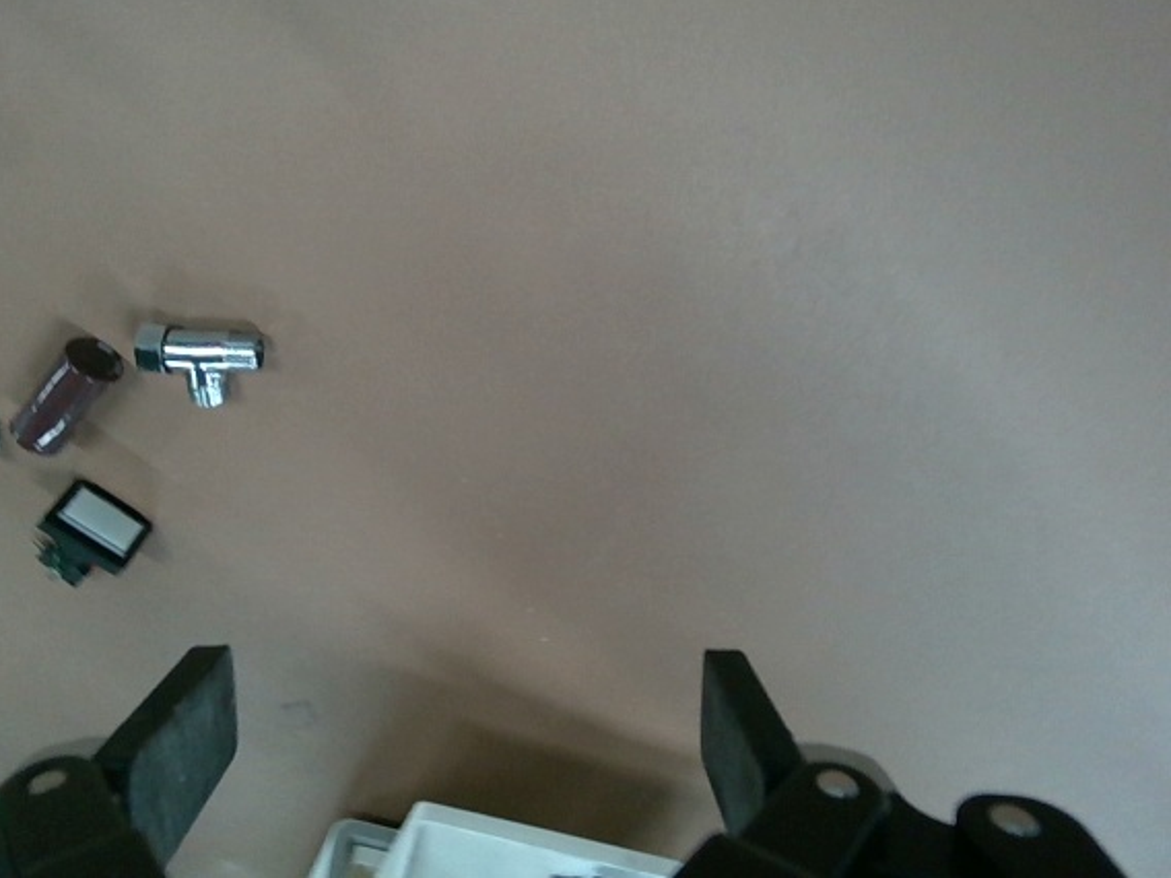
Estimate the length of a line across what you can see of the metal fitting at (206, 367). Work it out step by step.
Physical span ≈ 5.1 cm
Endpoints: (137, 362), (246, 370)
Apparent span = √((246 - 137)² + (370 - 362)²) = 109 px
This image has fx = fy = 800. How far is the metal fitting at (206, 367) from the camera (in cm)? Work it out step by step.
Distance from the camera = focal length · physical span / apparent span = 800 · 5.1 / 109 = 37.4 cm
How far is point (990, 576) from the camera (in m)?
0.47
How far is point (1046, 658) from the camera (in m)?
0.50
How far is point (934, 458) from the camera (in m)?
0.43
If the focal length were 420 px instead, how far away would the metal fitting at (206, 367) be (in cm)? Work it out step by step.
Distance from the camera = focal length · physical span / apparent span = 420 · 5.1 / 109 = 19.7 cm
